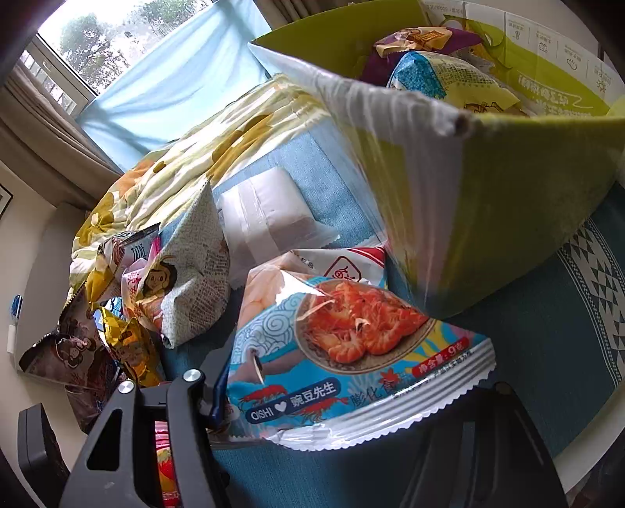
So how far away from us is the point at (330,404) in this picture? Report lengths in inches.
2.6 inches
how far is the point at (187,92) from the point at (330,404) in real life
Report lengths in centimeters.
150.2 centimeters
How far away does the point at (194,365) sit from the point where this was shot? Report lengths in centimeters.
18.0 centimeters
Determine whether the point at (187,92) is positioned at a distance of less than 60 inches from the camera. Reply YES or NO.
YES
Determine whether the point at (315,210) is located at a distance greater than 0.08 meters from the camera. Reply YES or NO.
YES
